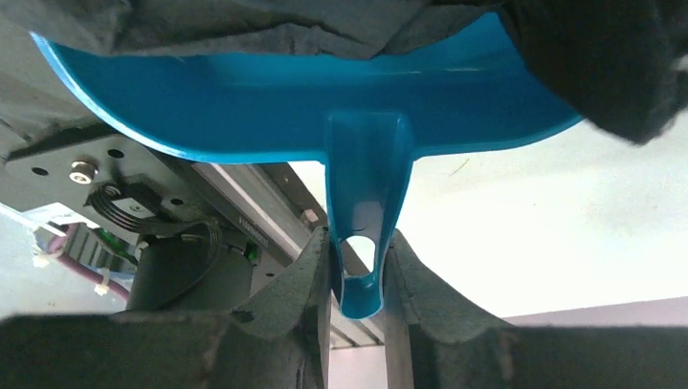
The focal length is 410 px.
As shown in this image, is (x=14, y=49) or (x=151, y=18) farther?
(x=14, y=49)

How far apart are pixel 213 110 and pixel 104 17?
31 millimetres

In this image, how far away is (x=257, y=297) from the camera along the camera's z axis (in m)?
0.087

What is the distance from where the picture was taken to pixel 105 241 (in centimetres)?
26.6

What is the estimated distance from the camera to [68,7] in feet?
0.221

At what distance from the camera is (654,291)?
1.186 ft

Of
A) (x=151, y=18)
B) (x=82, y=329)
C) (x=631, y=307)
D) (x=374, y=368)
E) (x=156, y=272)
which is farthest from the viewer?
(x=374, y=368)

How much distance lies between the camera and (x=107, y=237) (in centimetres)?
26.5

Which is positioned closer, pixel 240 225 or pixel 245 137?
pixel 245 137

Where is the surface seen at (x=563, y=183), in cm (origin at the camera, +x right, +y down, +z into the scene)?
(11.7, -0.6, 21.4)

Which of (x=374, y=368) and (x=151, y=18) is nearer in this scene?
(x=151, y=18)

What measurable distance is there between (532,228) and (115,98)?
0.804ft

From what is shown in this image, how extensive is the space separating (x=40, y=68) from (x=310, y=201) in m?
0.140

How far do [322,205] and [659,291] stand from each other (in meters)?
0.339

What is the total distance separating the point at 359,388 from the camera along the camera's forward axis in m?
0.480

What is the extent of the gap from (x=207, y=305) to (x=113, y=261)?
11.3 cm

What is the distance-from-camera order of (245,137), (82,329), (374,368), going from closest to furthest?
(82,329), (245,137), (374,368)

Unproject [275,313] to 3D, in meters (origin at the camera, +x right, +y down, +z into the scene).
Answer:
(-0.012, 0.022, 0.076)

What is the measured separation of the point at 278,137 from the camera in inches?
3.75

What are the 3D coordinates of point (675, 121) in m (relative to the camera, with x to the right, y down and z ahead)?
(0.146, -0.032, 0.173)

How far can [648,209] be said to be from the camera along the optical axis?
0.782ft

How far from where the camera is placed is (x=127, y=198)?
0.701 feet

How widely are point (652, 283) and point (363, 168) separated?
0.366 metres
